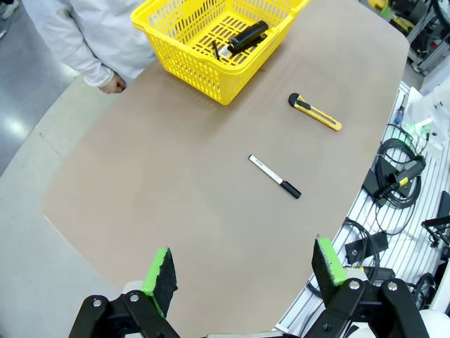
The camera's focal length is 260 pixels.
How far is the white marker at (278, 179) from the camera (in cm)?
56.1
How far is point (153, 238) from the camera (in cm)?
49.1
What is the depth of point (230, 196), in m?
0.520
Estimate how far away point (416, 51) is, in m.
1.614
